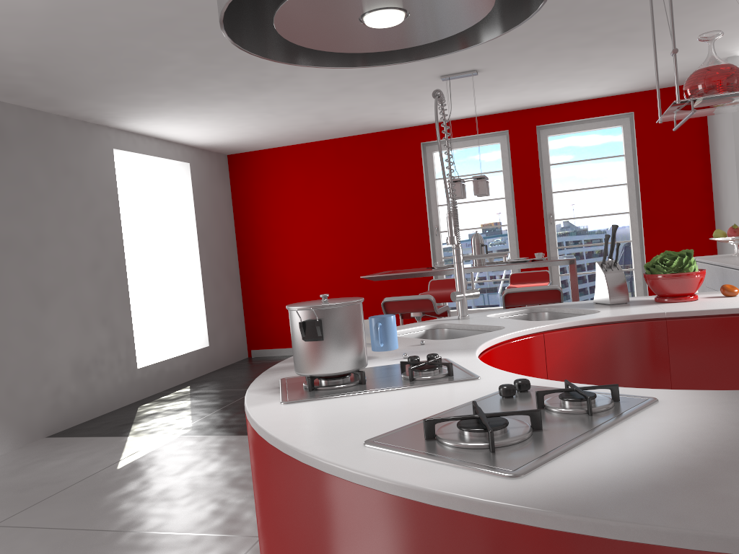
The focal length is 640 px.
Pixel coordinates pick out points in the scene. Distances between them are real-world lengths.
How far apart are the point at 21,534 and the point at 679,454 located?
10.6ft

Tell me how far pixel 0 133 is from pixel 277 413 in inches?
180

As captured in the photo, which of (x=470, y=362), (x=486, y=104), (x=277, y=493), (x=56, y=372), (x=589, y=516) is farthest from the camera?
(x=486, y=104)

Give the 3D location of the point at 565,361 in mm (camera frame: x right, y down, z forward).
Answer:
(694, 300, 2266)

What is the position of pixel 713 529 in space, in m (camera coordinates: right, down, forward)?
(0.35, 0.25, 0.64)

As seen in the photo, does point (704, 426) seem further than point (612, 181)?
No

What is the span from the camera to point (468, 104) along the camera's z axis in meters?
6.53

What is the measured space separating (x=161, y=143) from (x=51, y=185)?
1705mm

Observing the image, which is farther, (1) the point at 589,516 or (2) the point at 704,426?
(2) the point at 704,426

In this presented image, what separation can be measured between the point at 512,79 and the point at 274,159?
11.0 feet

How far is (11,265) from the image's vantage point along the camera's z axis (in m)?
4.82

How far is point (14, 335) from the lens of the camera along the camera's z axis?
15.7 ft

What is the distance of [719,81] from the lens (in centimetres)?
235

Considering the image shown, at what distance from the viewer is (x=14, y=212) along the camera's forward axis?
192 inches

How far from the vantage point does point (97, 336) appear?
5.63 metres

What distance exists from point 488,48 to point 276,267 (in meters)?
4.21

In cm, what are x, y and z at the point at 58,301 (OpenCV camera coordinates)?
(-254, 20, 523)

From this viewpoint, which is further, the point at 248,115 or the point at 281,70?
the point at 248,115

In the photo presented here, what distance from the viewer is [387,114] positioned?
6638 mm

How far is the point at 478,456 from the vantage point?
3.01 feet

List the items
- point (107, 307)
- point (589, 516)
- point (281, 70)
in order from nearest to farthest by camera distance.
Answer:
point (589, 516)
point (281, 70)
point (107, 307)

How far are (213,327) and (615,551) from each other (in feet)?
23.4

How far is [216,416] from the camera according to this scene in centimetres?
514
